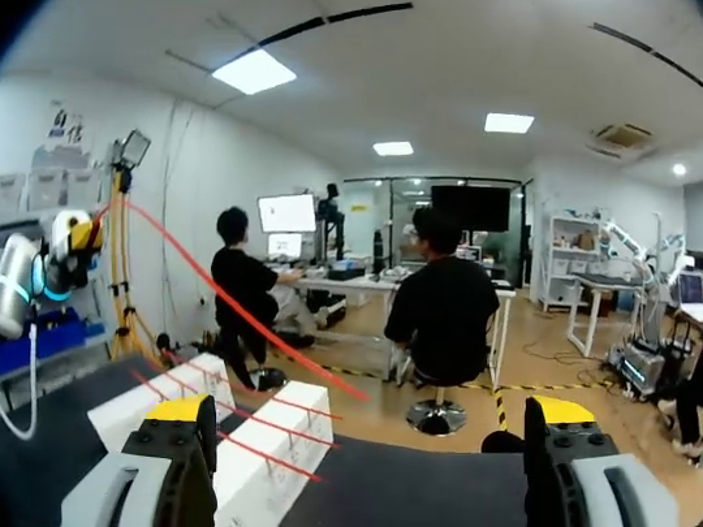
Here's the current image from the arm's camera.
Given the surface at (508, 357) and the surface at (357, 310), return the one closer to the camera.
surface at (508, 357)
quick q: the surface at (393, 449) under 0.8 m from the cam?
yes
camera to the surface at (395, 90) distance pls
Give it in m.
2.52
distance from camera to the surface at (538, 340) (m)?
2.40
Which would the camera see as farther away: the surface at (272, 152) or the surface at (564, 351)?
surface at (272, 152)
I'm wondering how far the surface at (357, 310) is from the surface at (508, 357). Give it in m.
2.26
